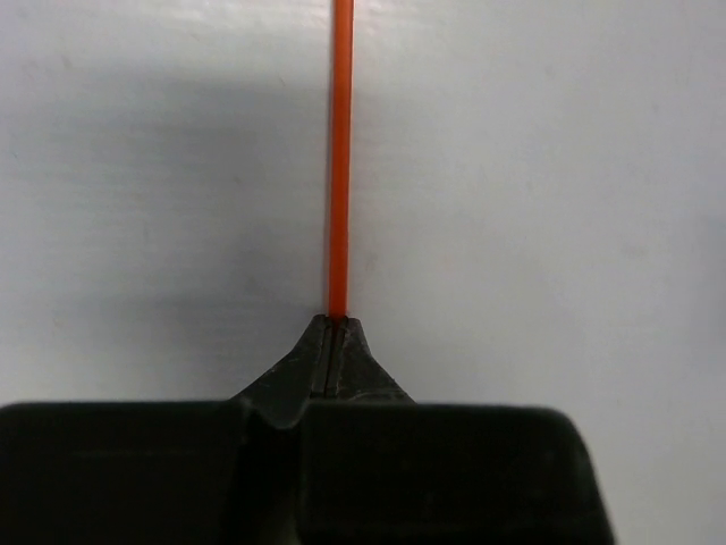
Of the spot at (x=66, y=209) and the spot at (x=518, y=153), nearest the camera position is the spot at (x=66, y=209).
The distance from the camera to the spot at (x=574, y=105) comes out to 139 millimeters.
From the spot at (x=537, y=69) to the spot at (x=438, y=116) it is 33 millimeters.
